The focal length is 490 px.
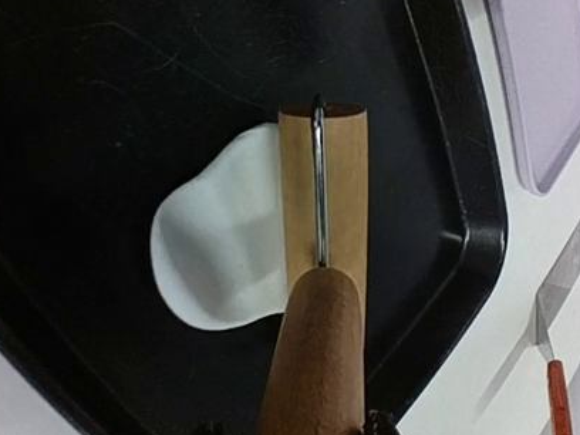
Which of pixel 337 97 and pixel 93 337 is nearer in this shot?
pixel 93 337

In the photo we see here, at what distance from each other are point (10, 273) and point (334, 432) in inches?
4.17

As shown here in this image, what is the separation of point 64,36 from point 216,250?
9.2 centimetres

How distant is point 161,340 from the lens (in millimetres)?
170

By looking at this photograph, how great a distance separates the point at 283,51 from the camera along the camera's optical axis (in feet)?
0.604

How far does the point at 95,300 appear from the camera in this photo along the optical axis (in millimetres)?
151

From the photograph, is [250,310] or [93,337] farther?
[250,310]

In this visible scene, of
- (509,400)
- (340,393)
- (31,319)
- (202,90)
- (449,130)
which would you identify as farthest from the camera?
(509,400)

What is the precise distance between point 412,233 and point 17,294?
0.195 metres

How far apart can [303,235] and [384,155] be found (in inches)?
3.74

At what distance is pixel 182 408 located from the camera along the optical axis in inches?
7.10

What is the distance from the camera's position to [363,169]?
15.4cm

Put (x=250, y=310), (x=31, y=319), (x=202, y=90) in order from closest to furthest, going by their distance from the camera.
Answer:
(x=31, y=319) → (x=202, y=90) → (x=250, y=310)

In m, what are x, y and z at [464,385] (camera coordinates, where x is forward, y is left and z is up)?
(0.339, -0.131, -0.128)

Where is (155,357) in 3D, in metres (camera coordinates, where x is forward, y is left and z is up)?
(0.169, 0.049, -0.051)

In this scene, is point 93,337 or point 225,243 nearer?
point 93,337

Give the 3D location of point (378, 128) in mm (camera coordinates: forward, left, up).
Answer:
(226, -42, 42)

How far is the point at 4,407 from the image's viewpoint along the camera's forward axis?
0.442 feet

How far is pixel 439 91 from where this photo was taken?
0.819 ft

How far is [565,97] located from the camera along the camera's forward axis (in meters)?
0.389

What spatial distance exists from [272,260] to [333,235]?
47 mm

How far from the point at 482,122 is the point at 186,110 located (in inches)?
6.58

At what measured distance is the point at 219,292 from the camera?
0.181m
